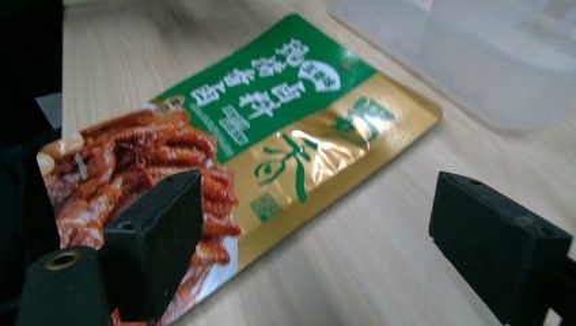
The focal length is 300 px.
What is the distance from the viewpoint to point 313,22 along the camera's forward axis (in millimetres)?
285

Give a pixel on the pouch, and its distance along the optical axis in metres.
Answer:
(272, 143), 0.181 metres

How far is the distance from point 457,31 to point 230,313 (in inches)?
7.74

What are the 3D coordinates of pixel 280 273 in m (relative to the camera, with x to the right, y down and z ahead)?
(-0.003, 0.054, 0.147)

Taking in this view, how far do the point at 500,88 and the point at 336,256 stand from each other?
0.437 ft

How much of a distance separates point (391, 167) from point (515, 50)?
152mm

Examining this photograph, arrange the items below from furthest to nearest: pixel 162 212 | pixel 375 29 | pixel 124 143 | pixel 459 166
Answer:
pixel 375 29 > pixel 124 143 > pixel 459 166 > pixel 162 212

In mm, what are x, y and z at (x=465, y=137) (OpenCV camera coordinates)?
(111, -16, 182)

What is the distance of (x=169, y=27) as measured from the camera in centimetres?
31.3

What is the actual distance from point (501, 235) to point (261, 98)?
6.60 inches

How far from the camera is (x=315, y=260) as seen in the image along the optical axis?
14.8cm

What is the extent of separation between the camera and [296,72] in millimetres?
225

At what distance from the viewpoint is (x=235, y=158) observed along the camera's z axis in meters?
0.18

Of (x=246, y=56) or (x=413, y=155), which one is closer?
(x=413, y=155)

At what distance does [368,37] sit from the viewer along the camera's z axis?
0.25 metres

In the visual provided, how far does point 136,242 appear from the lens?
0.203 feet

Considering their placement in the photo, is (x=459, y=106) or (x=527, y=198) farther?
(x=459, y=106)

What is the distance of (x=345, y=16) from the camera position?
262 millimetres
